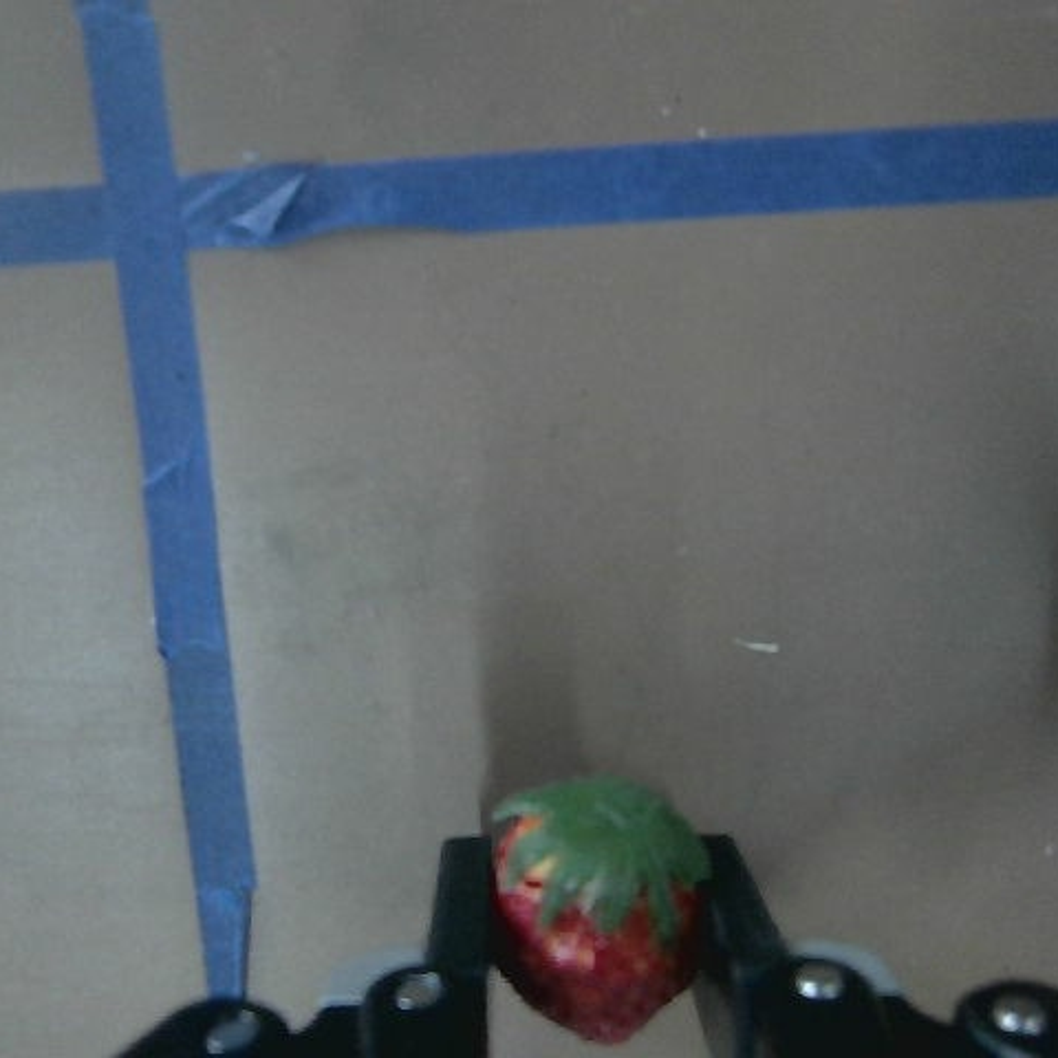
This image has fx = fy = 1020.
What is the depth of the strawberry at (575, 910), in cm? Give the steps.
Real size: about 2.8 cm
Opposite edges: (497, 910), (699, 910)
Size in pixels = 699 - 497 = 202 px
Distance = focal length * real size / size in pixels = 1020 * 2.8 / 202 = 14.1 cm
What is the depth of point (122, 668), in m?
0.171
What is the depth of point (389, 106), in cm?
15.5
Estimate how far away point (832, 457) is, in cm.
16.3
